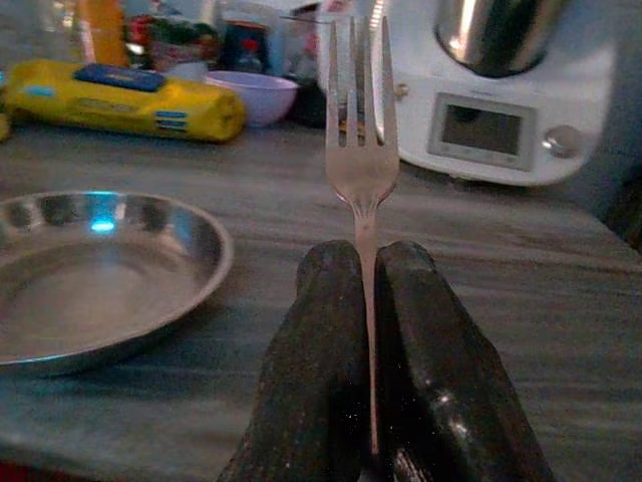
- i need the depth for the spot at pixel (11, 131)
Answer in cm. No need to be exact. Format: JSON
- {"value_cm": 45}
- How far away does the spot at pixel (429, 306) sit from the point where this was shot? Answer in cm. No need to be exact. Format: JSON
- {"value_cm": 7}
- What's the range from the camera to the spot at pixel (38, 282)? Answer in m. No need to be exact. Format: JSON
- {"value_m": 0.23}
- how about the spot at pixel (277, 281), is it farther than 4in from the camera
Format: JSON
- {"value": true}
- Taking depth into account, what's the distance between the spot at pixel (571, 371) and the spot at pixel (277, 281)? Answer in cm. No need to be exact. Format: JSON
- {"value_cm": 18}
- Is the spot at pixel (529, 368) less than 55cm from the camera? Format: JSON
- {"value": true}
